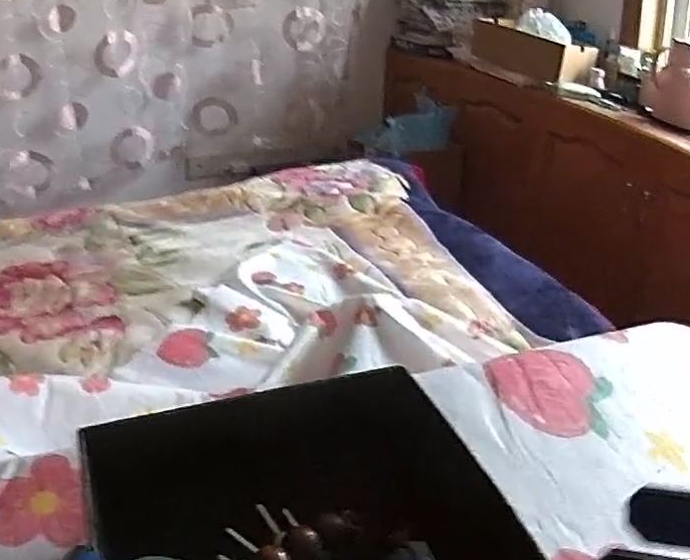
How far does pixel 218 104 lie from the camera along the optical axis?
195.3 centimetres

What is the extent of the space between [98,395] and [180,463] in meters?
0.46

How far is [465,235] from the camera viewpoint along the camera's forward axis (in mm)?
1195

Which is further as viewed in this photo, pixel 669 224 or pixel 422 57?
pixel 422 57

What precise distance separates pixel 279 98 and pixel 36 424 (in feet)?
5.43

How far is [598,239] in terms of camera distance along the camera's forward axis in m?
1.53

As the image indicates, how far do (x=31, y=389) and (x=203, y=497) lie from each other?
1.529ft

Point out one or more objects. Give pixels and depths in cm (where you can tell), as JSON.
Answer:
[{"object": "black open box", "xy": [210, 422], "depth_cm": 21.2}, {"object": "floral quilt", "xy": [51, 293], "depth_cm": 91.2}, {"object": "brown bead necklace", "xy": [301, 556]}]

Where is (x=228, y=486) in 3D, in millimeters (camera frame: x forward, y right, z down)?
(220, -44, 78)

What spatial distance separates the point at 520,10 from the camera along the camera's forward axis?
1917mm

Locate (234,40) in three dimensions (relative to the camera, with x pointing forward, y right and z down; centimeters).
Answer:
(188.0, -33.0, -79.8)

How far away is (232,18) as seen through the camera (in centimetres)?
184.3

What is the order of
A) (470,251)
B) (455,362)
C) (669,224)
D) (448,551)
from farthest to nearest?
(669,224) → (470,251) → (455,362) → (448,551)

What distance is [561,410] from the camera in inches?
12.58

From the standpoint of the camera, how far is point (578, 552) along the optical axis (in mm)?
233

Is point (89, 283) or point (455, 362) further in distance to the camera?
point (89, 283)

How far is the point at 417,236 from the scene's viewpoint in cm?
115.7

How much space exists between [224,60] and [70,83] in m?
0.50
